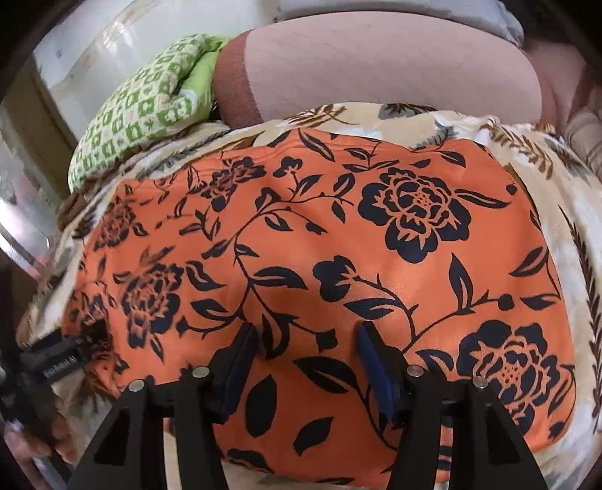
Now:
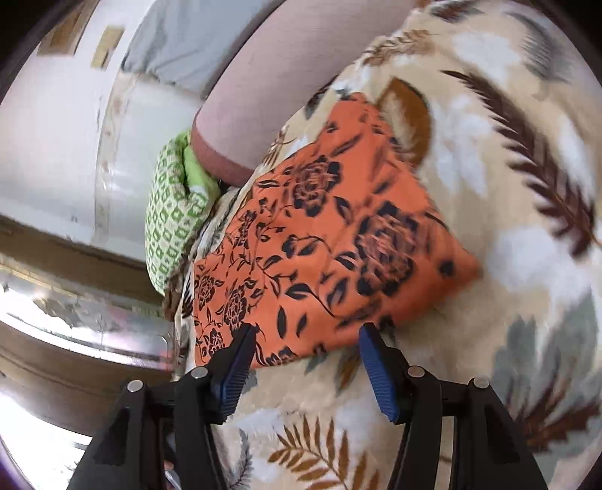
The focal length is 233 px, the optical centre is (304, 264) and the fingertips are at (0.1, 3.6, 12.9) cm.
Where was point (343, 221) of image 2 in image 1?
[455, 302]
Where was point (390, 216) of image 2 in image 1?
[535, 348]
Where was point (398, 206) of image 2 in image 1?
[547, 340]
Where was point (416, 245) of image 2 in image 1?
[545, 396]
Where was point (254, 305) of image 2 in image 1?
[197, 329]
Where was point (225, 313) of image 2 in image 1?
[127, 290]
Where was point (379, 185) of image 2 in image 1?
[529, 293]
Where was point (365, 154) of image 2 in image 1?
[509, 234]
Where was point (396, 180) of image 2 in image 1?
[553, 304]
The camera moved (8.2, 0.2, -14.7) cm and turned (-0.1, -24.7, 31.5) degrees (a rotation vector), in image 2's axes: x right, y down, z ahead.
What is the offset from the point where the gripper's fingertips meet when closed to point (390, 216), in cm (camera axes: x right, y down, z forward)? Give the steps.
Match in image 1: (535, 348)
Lens distortion: too large to triangulate
Estimated depth ≈ 16.1 cm
Right of the camera ≈ 6.4 cm
Down from the camera ≈ -3.5 cm
From the fingertips = (right, down, depth) - fingertips = (6.4, -3.5, 16.1) - (0.1, 3.6, 12.9) = (6.3, -7.1, 3.2) cm
Between the fingers? no
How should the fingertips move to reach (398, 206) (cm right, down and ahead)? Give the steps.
Match in image 1: (547, 340)
Lens distortion: too large to triangulate
Estimated depth ≈ 15.4 cm
Right of the camera ≈ 6.8 cm
Down from the camera ≈ -4.2 cm
From the fingertips = (right, down, depth) - fingertips = (6.8, -4.2, 15.4) - (0.1, 3.6, 12.9) = (6.7, -7.8, 2.5) cm
Between the fingers? no
